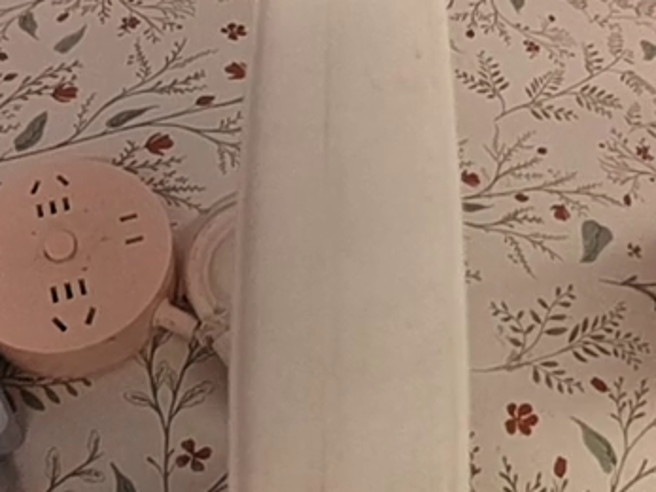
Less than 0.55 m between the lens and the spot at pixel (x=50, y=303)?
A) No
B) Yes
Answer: B
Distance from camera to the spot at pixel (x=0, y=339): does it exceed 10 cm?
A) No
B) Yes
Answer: B
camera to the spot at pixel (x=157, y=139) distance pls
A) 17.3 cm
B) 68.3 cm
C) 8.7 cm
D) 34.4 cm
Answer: D
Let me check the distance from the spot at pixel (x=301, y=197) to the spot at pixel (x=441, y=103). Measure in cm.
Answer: 2.3 cm
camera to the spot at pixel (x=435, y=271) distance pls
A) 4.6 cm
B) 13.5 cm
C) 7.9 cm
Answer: C
